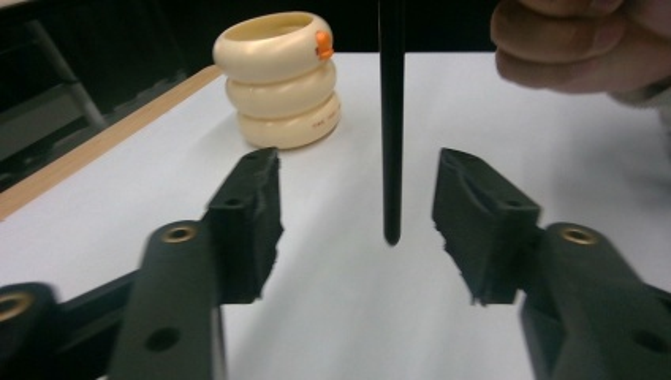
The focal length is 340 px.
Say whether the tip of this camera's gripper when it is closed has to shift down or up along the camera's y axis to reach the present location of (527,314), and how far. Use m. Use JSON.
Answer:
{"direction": "down", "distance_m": 0.026}

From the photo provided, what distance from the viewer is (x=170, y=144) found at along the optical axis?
366 millimetres

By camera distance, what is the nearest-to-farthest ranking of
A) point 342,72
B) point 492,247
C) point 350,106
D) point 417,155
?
point 492,247, point 417,155, point 350,106, point 342,72

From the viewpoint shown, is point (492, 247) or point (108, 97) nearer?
point (492, 247)

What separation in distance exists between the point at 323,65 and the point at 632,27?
8.10 inches

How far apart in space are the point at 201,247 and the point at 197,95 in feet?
1.444

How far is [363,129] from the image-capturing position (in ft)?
1.110

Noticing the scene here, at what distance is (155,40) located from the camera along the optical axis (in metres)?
2.119

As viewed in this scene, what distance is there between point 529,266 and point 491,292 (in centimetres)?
1.2

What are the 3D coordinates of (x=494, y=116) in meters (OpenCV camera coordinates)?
(0.151, -0.070, 0.325)

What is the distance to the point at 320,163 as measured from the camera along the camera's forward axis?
0.992 ft

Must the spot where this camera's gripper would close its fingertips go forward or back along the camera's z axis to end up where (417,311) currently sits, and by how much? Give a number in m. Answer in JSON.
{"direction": "forward", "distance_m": 0.075}

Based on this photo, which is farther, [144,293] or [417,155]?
[417,155]

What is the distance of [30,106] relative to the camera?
138.5cm

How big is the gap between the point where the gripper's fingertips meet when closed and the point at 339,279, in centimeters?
11.1

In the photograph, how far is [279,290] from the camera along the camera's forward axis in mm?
208

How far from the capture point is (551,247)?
0.233ft

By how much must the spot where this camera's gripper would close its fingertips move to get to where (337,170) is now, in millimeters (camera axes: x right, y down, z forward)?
(-8, -19, 181)

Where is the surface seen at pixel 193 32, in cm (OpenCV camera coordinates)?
(-51.0, -56.9, 123.0)

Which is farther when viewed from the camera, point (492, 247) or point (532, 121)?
point (532, 121)

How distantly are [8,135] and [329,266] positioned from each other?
5.643 feet

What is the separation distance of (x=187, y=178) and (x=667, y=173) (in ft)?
1.230

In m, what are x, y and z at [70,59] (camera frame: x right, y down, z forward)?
(-1.302, -0.643, 1.672)

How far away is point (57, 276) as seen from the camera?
240mm

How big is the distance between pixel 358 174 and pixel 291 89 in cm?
8.9

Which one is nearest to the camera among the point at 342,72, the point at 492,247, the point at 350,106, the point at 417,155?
the point at 492,247

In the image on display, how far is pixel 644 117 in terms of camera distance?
29.1 cm
